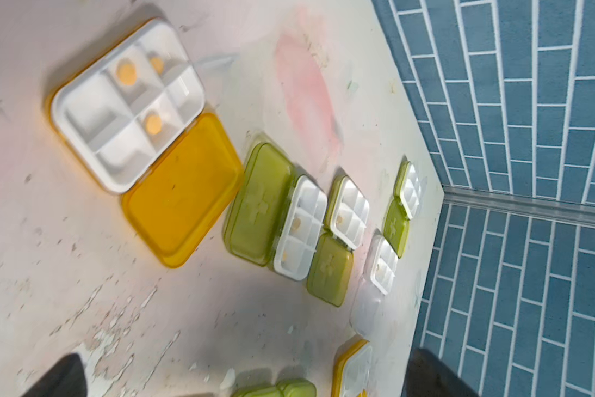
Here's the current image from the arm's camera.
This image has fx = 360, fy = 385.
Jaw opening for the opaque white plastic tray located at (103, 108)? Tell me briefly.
I'd say 9.2 centimeters.

